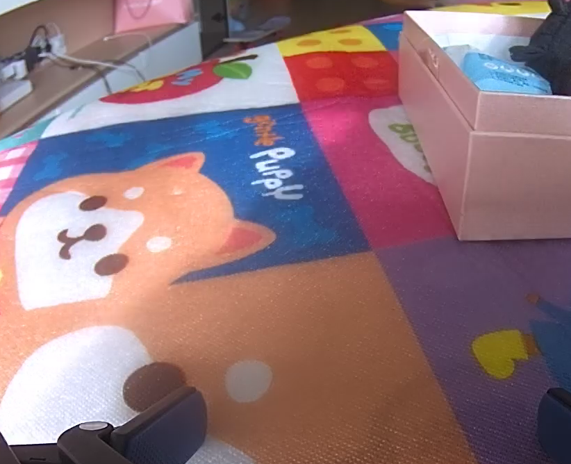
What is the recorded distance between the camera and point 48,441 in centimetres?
15.0

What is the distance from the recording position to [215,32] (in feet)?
8.330

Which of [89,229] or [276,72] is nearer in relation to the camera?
[89,229]

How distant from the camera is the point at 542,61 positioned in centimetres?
28.8

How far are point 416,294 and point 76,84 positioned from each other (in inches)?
62.32

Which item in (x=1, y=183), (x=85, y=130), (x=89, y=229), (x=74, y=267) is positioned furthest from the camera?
(x=85, y=130)

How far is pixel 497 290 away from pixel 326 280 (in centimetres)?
6.8

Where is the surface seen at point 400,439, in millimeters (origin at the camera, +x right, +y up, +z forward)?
(32, -60, 140)

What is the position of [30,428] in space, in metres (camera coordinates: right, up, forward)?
(-0.090, -0.064, 0.154)

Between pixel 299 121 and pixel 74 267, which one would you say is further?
pixel 299 121

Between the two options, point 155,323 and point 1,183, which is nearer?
point 155,323

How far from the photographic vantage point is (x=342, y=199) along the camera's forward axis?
255 mm

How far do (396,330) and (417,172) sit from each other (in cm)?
12.1

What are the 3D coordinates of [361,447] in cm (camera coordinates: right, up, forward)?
(2.1, -6.2, 14.0)

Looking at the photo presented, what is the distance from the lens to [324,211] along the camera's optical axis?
0.248 meters

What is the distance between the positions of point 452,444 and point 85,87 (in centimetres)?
165.3

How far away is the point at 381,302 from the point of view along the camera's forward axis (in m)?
0.191

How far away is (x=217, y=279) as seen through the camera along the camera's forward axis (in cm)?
21.2

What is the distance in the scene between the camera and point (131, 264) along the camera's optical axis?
0.227 meters

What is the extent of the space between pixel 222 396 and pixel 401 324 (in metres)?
0.068

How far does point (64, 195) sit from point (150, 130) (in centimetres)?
8.7

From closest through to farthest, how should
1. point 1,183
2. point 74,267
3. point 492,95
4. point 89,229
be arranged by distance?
1. point 492,95
2. point 74,267
3. point 89,229
4. point 1,183

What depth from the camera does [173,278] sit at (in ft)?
0.706
